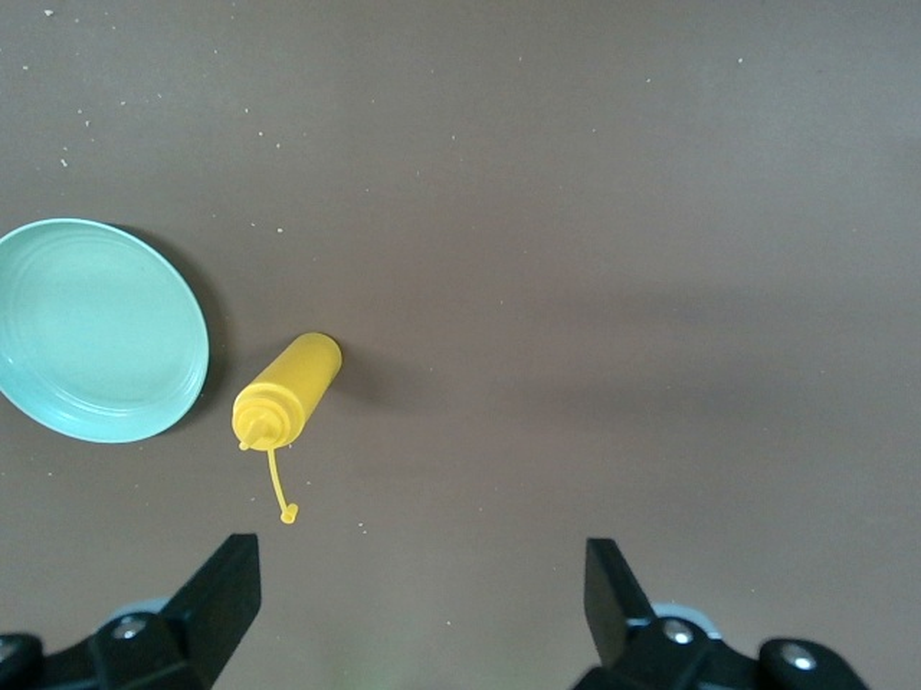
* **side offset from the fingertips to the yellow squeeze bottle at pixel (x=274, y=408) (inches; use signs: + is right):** -4.4
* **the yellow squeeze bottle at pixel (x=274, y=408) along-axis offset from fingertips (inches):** 7.9
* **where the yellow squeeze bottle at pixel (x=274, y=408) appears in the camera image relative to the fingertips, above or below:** above
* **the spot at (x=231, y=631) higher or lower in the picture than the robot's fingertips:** lower
